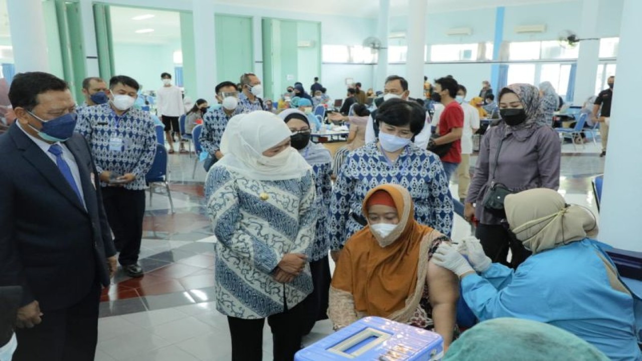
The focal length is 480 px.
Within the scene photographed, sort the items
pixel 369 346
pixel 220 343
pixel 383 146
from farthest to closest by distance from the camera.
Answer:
pixel 220 343
pixel 383 146
pixel 369 346

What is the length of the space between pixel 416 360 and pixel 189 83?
1449 centimetres

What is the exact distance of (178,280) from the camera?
3.89 metres

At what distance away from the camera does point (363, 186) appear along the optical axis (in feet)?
7.68

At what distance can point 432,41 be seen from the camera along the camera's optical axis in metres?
18.9

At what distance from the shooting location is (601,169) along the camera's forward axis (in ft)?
27.9

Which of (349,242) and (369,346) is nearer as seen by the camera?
(369,346)

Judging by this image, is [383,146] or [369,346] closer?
[369,346]

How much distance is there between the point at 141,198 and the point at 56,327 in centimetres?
209

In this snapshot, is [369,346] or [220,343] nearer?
[369,346]

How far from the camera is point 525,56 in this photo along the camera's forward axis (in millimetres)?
16781

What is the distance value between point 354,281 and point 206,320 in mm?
1676

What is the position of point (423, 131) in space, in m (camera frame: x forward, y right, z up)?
(3.83, 0.83, 0.40)

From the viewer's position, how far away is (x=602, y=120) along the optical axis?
9406 millimetres

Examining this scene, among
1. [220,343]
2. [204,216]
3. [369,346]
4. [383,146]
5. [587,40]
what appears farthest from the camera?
[587,40]

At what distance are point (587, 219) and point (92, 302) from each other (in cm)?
198

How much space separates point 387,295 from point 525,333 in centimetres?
124

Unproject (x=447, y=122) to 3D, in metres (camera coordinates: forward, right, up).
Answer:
(4.98, 1.32, 0.61)

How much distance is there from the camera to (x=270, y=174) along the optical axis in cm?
195

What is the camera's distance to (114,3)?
491 inches

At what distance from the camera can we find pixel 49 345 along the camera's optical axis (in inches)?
74.6

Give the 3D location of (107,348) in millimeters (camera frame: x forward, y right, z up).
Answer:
(2848, -1279, -1005)

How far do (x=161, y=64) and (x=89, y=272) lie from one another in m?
24.0
